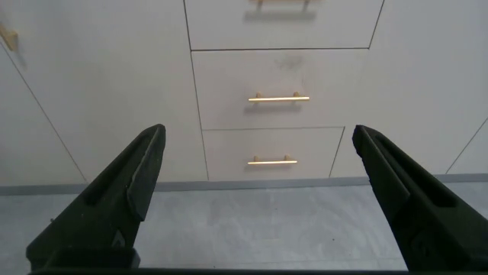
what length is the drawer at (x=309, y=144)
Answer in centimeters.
43.6 cm
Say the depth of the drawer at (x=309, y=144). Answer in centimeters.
80.8 cm
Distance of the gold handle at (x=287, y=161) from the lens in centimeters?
84.1 cm
